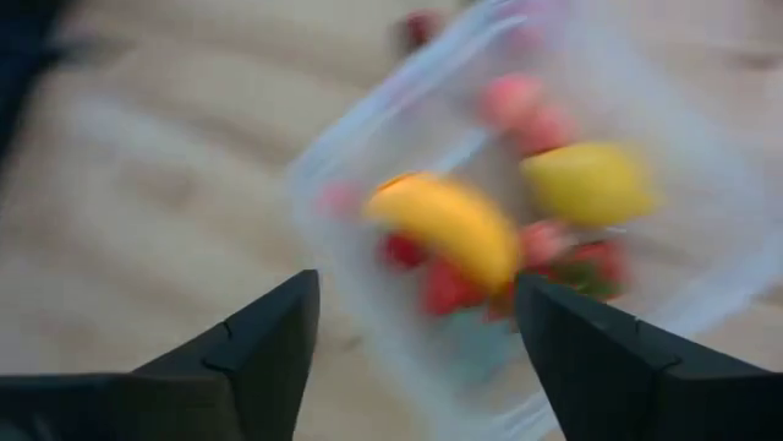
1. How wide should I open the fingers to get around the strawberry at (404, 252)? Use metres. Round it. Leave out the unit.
0.02
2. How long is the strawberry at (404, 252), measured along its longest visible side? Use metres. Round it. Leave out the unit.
0.03
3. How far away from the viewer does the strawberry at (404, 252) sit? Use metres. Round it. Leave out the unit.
0.23
